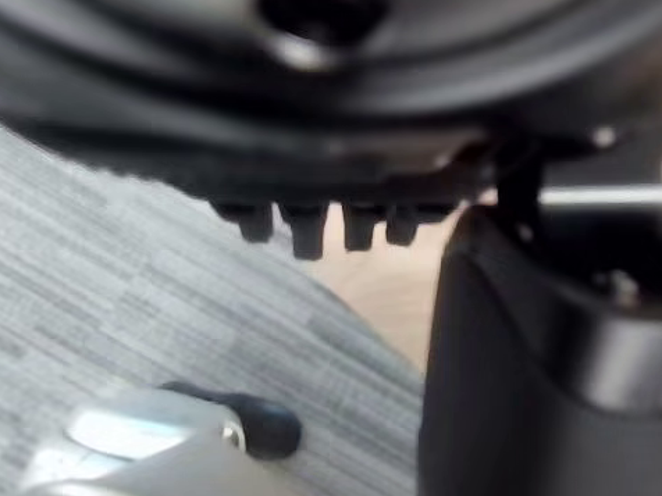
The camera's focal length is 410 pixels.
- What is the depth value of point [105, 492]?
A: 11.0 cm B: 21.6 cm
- A
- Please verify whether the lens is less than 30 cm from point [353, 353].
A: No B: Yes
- A
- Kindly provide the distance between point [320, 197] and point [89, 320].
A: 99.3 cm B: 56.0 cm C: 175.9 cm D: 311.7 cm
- B
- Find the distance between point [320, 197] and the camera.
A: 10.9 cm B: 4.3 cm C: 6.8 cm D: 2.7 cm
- C
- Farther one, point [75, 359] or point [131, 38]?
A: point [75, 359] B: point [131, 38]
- A
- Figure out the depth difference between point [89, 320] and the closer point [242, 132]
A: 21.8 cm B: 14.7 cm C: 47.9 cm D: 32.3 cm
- C
